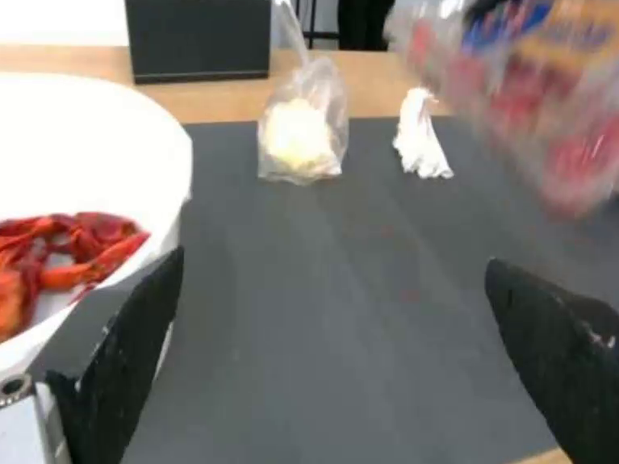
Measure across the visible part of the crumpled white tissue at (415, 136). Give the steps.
True span ~ 5.0 cm
Edge pixels: (392, 142), (434, 132)
Apparent span = sqrt((434 - 392)**2 + (142 - 132)**2) = 43 px
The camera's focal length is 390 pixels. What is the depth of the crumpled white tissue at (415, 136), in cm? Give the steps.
Distance = focal length * true span / apparent span = 390 * 5.0 / 43 = 45.3 cm
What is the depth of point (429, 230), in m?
0.379
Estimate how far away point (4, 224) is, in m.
0.282
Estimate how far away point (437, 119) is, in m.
0.574
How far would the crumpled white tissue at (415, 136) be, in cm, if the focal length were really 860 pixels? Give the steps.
Distance = focal length * true span / apparent span = 860 * 5.0 / 43 = 100.0 cm
